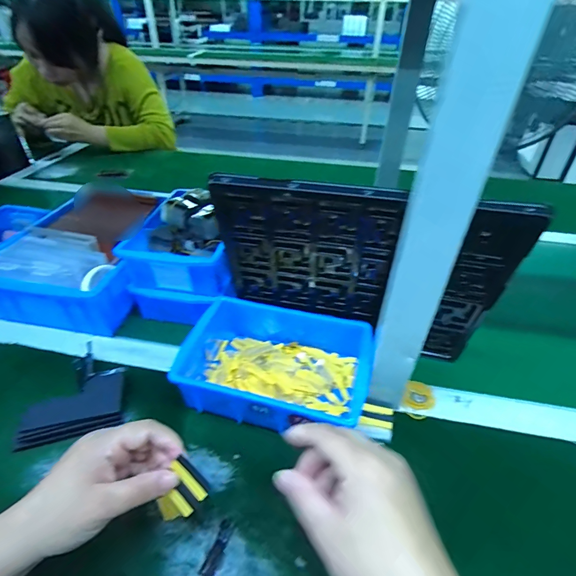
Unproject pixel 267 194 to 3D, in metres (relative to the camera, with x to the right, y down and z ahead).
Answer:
(-0.019, -0.087, 0.334)

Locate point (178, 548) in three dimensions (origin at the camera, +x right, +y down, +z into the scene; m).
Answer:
(-0.094, 0.222, 0.305)

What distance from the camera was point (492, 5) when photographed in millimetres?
187

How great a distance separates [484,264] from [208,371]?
1.067 feet

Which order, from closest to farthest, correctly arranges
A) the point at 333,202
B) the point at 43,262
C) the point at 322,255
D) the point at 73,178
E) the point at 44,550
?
the point at 44,550, the point at 333,202, the point at 322,255, the point at 43,262, the point at 73,178

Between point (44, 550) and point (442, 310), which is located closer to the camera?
point (44, 550)

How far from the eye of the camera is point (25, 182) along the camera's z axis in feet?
3.054

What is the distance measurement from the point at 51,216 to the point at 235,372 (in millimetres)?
442

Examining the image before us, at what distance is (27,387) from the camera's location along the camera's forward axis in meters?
0.426

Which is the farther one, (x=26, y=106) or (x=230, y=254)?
(x=26, y=106)

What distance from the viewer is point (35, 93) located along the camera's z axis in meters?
1.066

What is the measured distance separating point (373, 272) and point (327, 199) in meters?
0.102

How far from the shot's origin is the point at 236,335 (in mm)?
489

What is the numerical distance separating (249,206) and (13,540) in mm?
305

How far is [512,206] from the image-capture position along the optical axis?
0.954ft

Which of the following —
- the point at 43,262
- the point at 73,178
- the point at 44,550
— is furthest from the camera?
the point at 73,178

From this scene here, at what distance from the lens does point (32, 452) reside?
0.372 m

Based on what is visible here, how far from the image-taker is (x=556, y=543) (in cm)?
30.8

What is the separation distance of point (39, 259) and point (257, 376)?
0.366 meters

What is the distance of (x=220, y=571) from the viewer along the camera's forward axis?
0.292m

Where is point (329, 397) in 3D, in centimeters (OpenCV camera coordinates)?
(4.7, 12.6, 41.1)

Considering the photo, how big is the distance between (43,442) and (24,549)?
17.1cm

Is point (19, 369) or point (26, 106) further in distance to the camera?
point (26, 106)
